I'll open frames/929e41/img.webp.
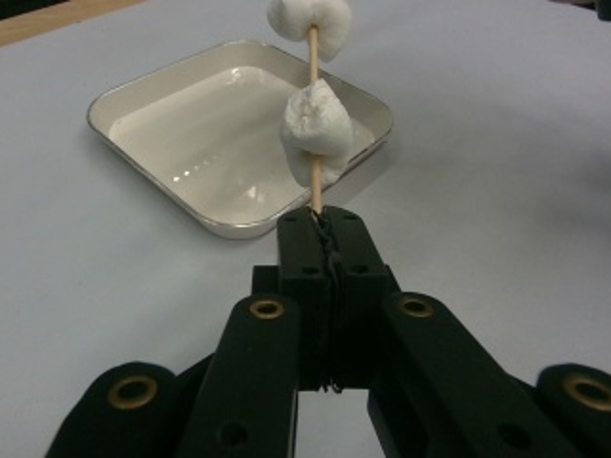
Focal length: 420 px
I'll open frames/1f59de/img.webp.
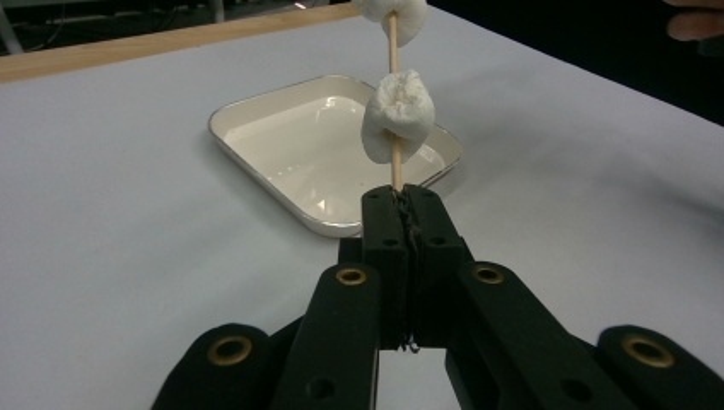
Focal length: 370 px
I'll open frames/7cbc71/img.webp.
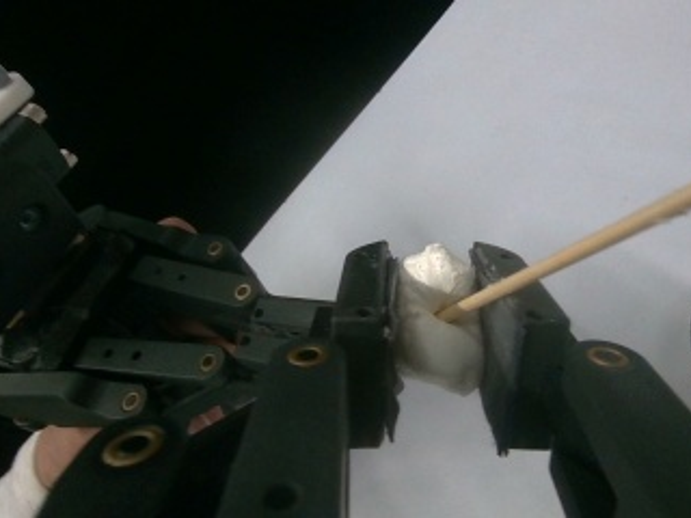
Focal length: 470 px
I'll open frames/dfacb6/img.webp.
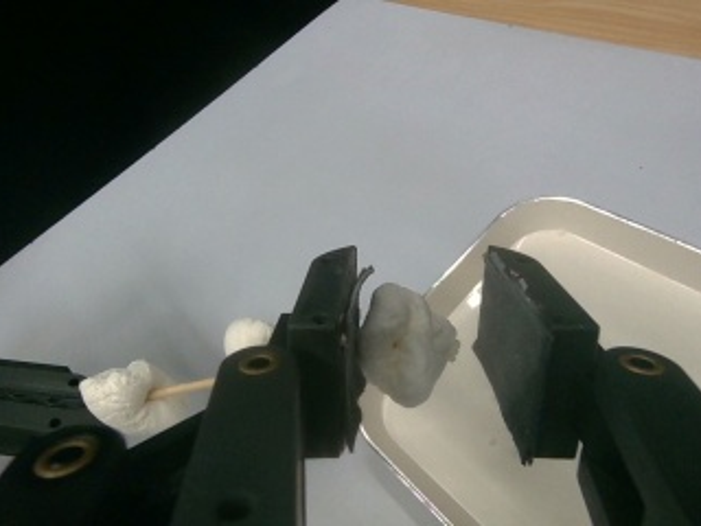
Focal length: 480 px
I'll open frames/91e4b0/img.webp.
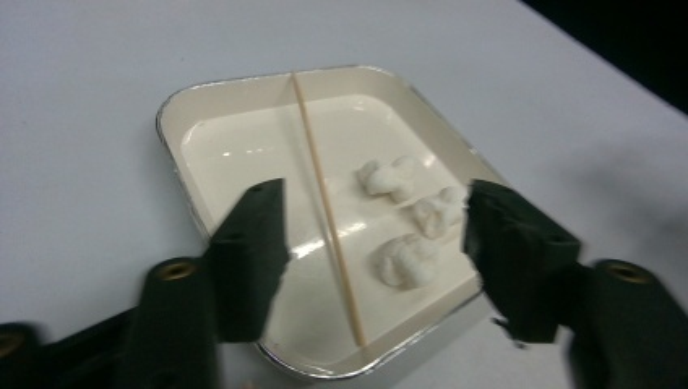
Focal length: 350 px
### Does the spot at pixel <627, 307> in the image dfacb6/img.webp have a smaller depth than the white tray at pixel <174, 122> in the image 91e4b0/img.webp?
No

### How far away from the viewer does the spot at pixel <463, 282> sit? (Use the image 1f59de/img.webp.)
Approximately 0.071 m

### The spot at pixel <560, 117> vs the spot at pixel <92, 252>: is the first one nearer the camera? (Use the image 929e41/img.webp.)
No

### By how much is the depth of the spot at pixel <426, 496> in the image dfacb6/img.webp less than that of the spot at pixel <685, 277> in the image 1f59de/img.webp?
0.068 m

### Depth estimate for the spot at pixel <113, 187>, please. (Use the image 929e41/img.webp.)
Approximately 0.231 m

